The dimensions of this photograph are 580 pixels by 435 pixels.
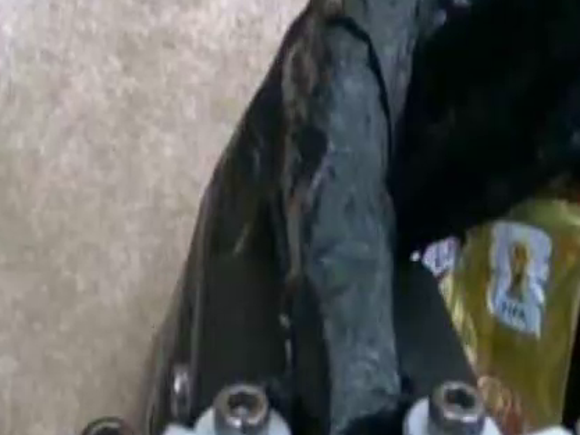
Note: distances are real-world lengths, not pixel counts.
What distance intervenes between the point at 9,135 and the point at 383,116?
0.324 m

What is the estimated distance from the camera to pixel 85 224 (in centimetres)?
39.0

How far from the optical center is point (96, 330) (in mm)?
365

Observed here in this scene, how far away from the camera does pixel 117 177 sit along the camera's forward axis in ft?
1.364

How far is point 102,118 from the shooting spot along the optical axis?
430 mm

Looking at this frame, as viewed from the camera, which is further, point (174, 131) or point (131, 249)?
point (174, 131)

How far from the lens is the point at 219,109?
490mm

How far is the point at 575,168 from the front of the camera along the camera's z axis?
21.2 centimetres

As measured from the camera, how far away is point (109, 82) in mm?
446

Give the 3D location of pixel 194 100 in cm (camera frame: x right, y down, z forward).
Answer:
(-6.8, -6.2, 47.9)

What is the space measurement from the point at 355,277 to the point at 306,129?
0.022 metres

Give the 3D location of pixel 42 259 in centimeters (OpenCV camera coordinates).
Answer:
(-13.6, 1.7, 36.6)

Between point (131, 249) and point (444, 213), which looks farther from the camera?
point (131, 249)

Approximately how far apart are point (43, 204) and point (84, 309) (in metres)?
0.054

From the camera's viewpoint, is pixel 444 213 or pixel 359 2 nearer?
pixel 359 2

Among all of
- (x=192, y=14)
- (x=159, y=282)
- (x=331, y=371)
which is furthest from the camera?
(x=192, y=14)

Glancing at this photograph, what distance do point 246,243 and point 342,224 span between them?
21mm

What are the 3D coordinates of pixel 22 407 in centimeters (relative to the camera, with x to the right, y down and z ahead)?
(-13.2, 7.1, 32.6)

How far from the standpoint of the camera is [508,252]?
0.227 metres

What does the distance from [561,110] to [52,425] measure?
0.836ft

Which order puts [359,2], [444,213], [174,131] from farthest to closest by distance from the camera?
[174,131] > [444,213] > [359,2]

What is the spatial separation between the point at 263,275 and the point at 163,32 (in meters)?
0.401

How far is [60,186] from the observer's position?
0.392m
